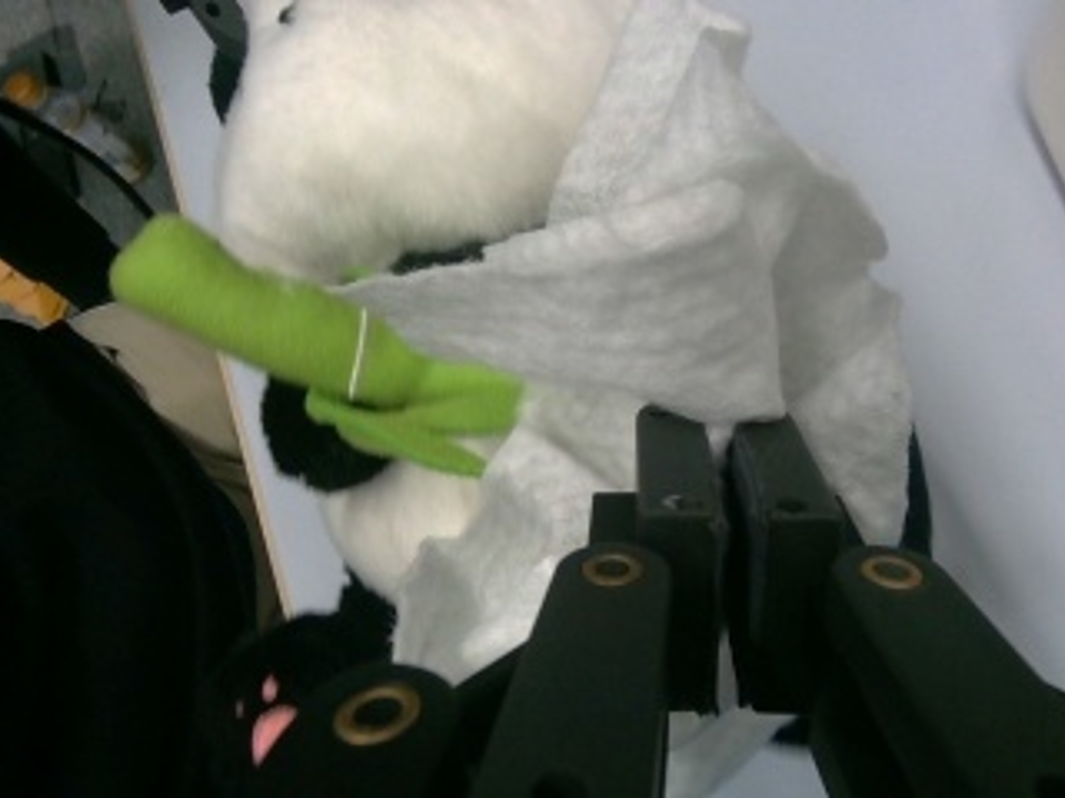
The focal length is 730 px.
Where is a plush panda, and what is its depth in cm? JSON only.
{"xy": [540, 244], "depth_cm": 9.6}
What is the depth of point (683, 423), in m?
0.102
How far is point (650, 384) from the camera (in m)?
0.104
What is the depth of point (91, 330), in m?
0.387
